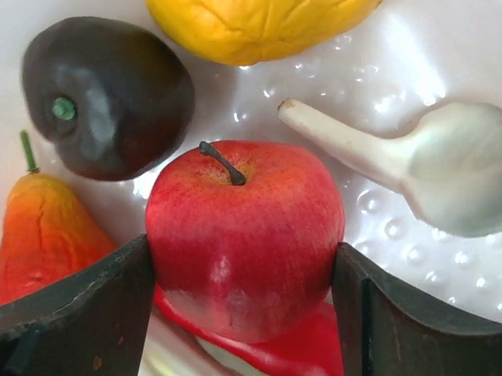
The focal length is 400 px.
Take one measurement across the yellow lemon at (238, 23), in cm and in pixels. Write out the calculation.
Real size ≈ 7.2 cm
Edge pixels: (156, 23), (360, 23)
Size in pixels = 360 - 156 = 204 px
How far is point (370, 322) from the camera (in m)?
0.092
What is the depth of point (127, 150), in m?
0.138
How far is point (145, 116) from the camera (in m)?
0.135
